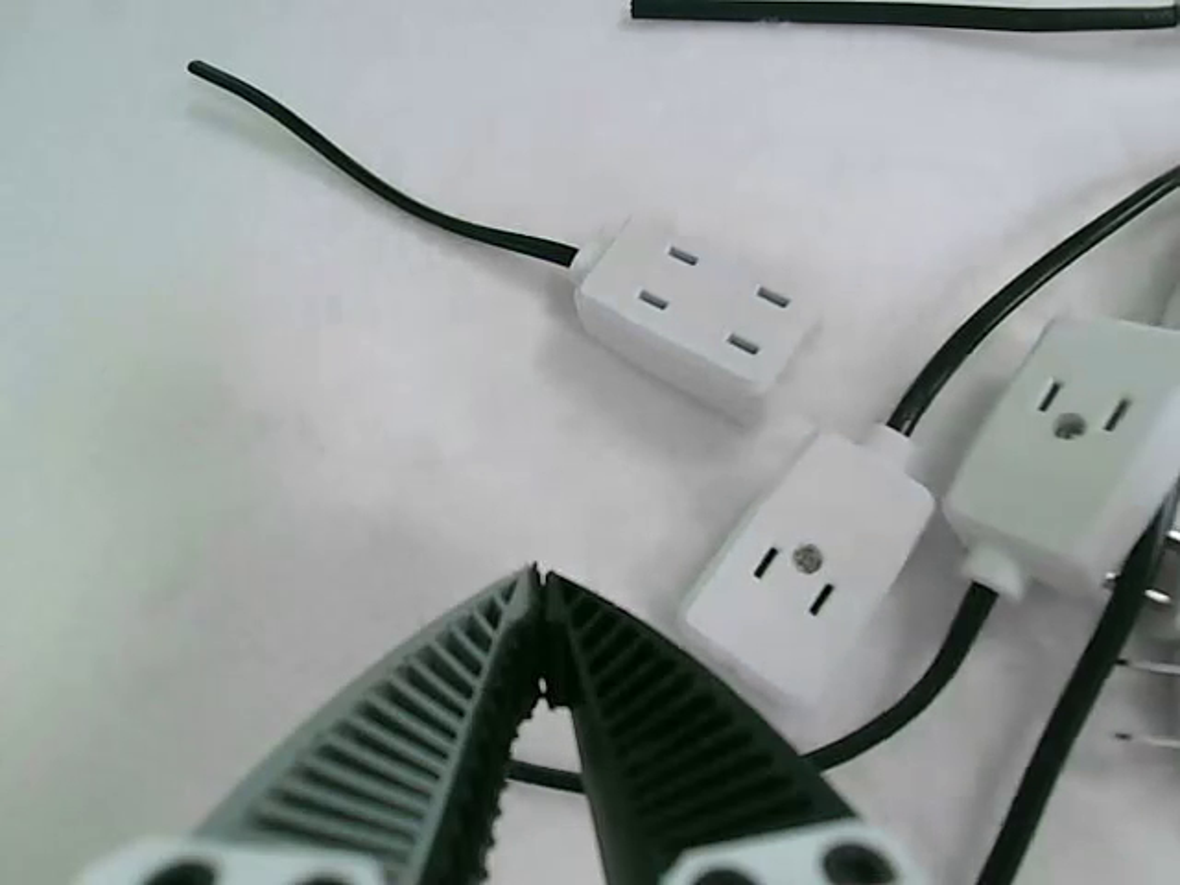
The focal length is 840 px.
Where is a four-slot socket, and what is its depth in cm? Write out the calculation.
Pixel: (697, 312)
Edge pixels: (651, 372), (713, 255)
Size in the image = sqrt((713 - 651)^2 + (372 - 255)^2) = 132 px
Physical size ≈ 2.5 cm
Depth = focal length * physical size / size in the image = 840 * 2.5 / 132 = 15.9 cm
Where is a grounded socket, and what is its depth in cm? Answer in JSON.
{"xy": [806, 565], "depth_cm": 14.1}
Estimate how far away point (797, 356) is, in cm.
16.7
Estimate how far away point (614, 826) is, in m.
0.086
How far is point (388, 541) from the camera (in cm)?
16.7
